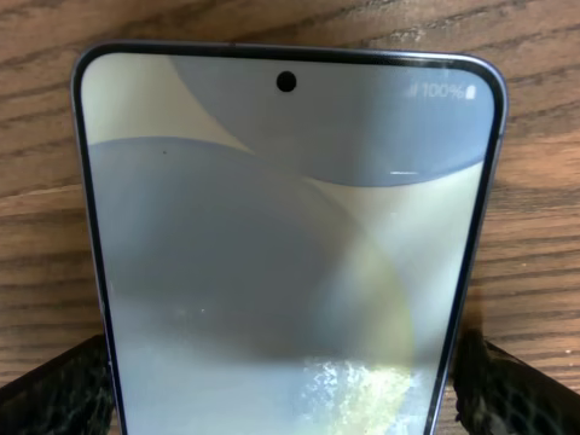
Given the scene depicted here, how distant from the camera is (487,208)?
0.269 ft

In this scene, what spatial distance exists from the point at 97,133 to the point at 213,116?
0.074 feet

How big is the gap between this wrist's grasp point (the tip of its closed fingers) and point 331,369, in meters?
0.010

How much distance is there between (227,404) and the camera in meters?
0.095

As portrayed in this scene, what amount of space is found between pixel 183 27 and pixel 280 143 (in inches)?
1.08

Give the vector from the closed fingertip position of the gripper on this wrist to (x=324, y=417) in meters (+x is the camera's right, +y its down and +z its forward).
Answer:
(0.008, 0.015, 0.000)

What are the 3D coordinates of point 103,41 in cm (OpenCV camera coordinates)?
(-3.4, -3.2, 7.2)

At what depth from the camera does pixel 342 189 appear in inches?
3.03

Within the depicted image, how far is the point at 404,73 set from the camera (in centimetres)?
7.0

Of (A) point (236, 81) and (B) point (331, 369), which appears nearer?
(A) point (236, 81)

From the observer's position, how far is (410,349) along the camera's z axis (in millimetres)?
89

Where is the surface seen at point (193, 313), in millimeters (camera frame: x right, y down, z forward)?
(-21, 21, 87)

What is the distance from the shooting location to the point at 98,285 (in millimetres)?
86

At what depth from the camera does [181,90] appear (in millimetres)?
72

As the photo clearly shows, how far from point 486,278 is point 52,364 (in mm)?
92

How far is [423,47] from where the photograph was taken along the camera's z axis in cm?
7.2

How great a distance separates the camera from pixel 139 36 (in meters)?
0.072

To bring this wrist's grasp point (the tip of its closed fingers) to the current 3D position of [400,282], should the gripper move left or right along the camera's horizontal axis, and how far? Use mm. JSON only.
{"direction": "right", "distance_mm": 23}

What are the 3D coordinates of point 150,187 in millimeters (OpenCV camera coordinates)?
(-27, -6, 78)

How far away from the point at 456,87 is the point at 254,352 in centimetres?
6.9

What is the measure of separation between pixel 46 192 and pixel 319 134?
0.059 m

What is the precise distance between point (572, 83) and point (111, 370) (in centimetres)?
11.5

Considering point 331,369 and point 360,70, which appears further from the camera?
point 331,369

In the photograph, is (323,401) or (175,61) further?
(323,401)
